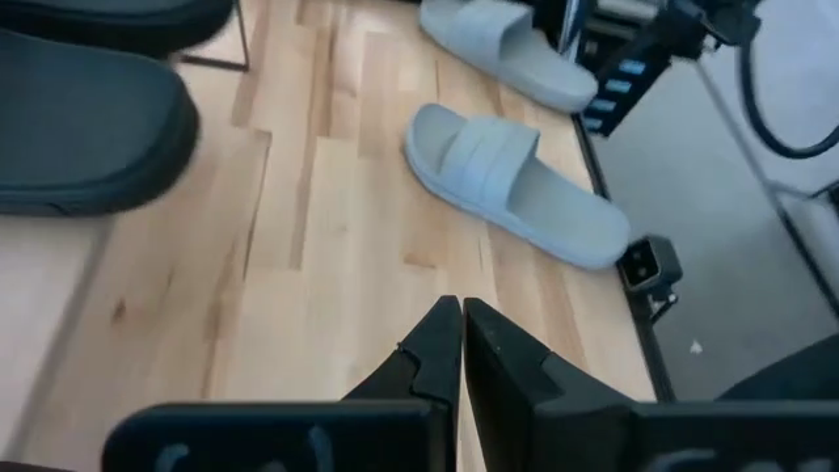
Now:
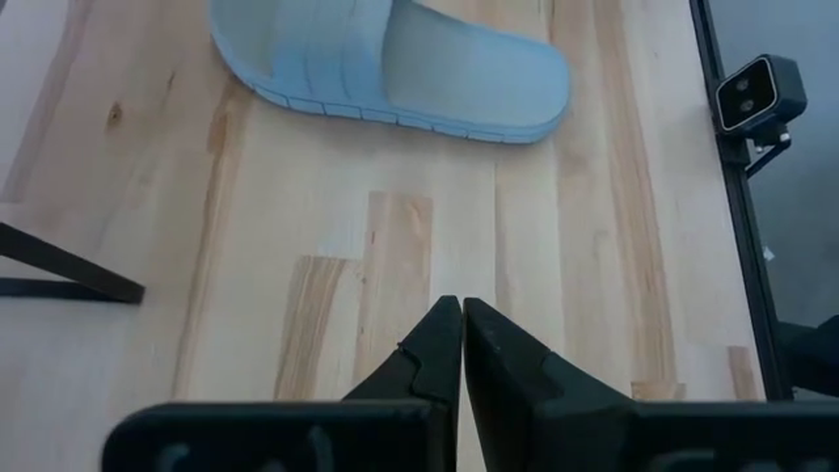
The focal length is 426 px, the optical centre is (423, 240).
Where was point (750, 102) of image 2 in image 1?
[644, 269]
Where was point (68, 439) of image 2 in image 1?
out of view
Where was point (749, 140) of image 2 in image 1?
[649, 296]
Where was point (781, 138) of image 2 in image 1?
[670, 298]
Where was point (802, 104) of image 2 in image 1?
[679, 274]
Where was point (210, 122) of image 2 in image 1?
[206, 312]
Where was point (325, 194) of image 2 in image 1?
[308, 372]
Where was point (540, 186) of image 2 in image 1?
hidden
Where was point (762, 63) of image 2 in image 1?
[647, 241]
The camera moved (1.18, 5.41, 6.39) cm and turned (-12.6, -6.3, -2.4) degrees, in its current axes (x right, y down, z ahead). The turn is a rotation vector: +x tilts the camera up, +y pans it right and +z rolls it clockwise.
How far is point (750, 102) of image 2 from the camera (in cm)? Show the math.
In image 1: (644, 269)
Lens distortion: small
With the camera's turn undone = (644, 269) rotated by (12.6, 6.3, 2.4) degrees = (710, 185)
Parallax in y = 185 - 102 = 83 px
Pixels from centre = 185 - 240 = -55 px
Depth = (focal length * move down - pixels from centre * move ahead) / parallax = (426 * 5.41 - (-55) * 6.39) / 83 = (2304.66 - (-351.45)) / 83 = 2656.11 / 83 = 32.0 cm
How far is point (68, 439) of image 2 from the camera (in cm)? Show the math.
In image 1: out of view, so can't triangulate
Estimated depth: about 21.8 cm
